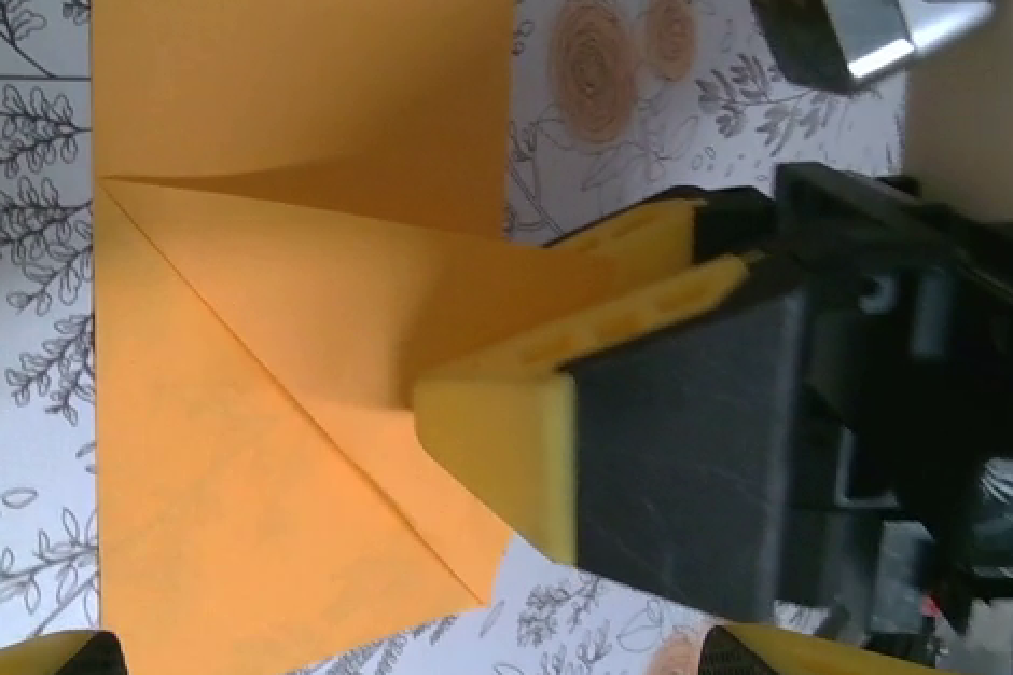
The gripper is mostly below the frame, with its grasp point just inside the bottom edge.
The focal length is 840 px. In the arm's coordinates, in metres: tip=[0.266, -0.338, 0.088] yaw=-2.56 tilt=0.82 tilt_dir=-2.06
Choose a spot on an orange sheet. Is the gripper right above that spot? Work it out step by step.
Orange sheet: pixel (304, 22)
Going straight down, the gripper lands at: (126, 532)
Offset right in the picture ≈ 0.039 m
Offset up in the picture ≈ 0.093 m
Picture right, in the arm's axes = (cos(yaw), sin(yaw)) = (cos(-2.56), sin(-2.56)) = (-0.836, -0.549)
Picture up, in the arm's axes = (-sin(yaw), cos(yaw)) = (0.549, -0.836)
Move = offset right × picture right + offset up × picture up = 0.039 × (-0.836, -0.549) + 0.093 × (0.549, -0.836) = (0.018, -0.099) m
Target = tip + move = (0.266, -0.338) + (0.018, -0.099) = (0.284, -0.437) m
Length of the move = √(0.018² + (-0.099)²) = 0.101 m
Lined up (within 0.02 m)? 0.101 ≥ 0.02, so no
